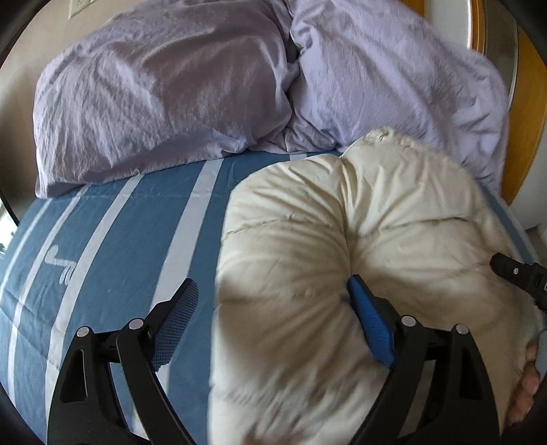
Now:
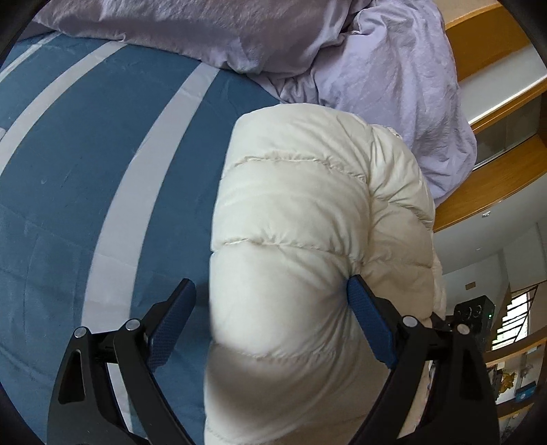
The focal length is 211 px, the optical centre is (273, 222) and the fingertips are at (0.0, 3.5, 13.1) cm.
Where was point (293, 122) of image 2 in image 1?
[256, 192]
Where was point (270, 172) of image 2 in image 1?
[244, 242]
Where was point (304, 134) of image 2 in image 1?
[267, 200]
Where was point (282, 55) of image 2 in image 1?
[262, 116]
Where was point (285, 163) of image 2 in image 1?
[255, 230]
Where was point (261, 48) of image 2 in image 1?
[236, 125]
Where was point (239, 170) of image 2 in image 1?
[225, 245]
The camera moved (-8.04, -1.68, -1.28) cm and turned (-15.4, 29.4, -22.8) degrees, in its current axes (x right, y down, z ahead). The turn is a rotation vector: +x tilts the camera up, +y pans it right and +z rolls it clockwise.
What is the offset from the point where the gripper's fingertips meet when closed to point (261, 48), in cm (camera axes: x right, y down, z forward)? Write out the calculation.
Same point in image 1: (236, 125)
Lens distortion: large, but it has little effect on this depth
Without the rotation = (236, 125) rotated by (15.4, -29.4, 22.8) degrees = (161, -29)
Parallax in x = 161 - 261 = -100 px
Pixels from centre = 161 - 273 = -112 px
Depth = (focal length × move right - pixels from centre × move ahead) / parallax = (211 × (-8.04) - (-112) × (-1.28)) / (-100) = (-1696.44 - 143.36) / (-100) = -1839.8 / (-100) = 18.4 cm
Right of the camera ≈ -1.4 cm
Down from the camera ≈ -20.2 cm
Offset = (right, down, depth) - fingertips = (-1.4, -20.2, 18.4) - (0.0, 3.5, 13.1) = (-1.4, -23.7, 5.3) cm
Between the fingers? no
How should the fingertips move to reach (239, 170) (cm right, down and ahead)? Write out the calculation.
Same point in image 1: (225, 245)
Lens distortion: small
Without the rotation = (225, 245) rotated by (15.4, -29.4, 22.8) degrees = (87, 131)
Parallax in x = 87 - 239 = -152 px
Pixels from centre = 87 - 273 = -186 px
Depth = (focal length × move right - pixels from centre × move ahead) / parallax = (211 × (-8.04) - (-186) × (-1.28)) / (-152) = (-1696.44 - 238.08) / (-152) = -1934.52 / (-152) = 12.7 cm
Right of the camera = (x - centre x) × depth / focal length = (239 - 273) × 12.7 / 211 = -2.0 cm
Down from the camera = (y - centre y) × depth / focal length = (170 - 222) × 12.7 / 211 = -3.1 cm
Offset = (right, down, depth) - fingertips = (-2.0, -3.1, 12.7) - (0.0, 3.5, 13.1) = (-2.0, -6.6, -0.4) cm
Between the fingers? no
